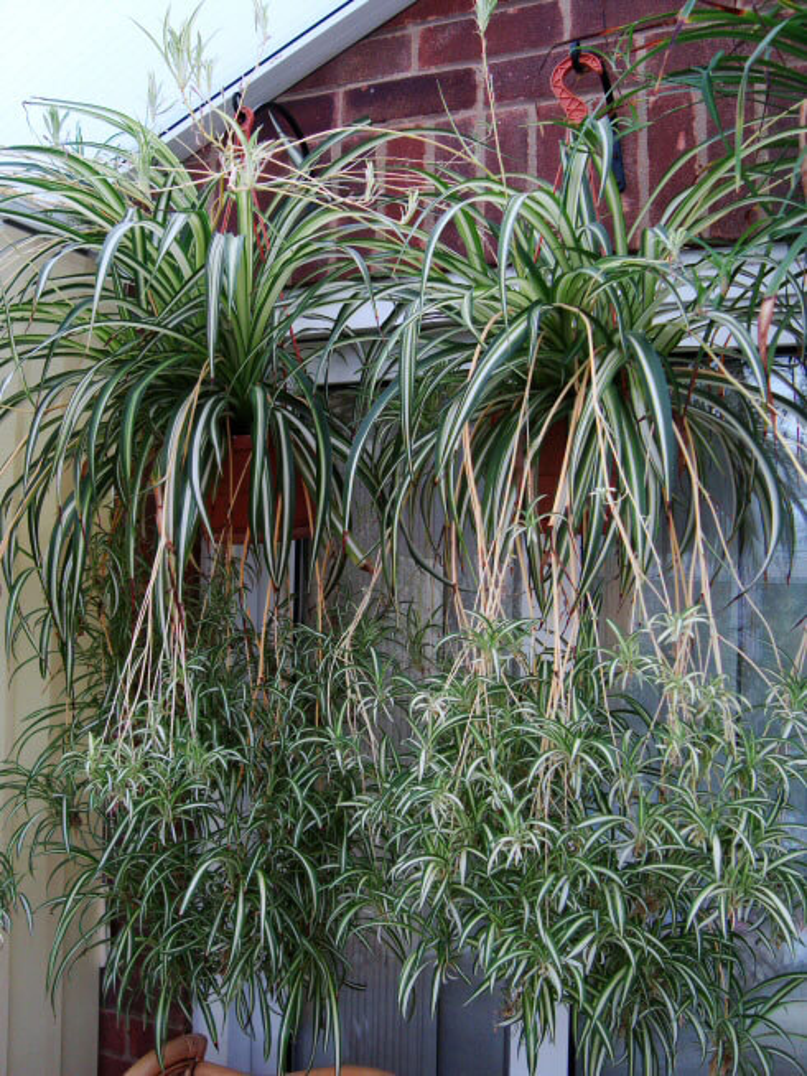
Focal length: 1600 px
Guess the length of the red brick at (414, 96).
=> 21 centimetres
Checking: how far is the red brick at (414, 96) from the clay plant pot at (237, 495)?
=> 78 centimetres
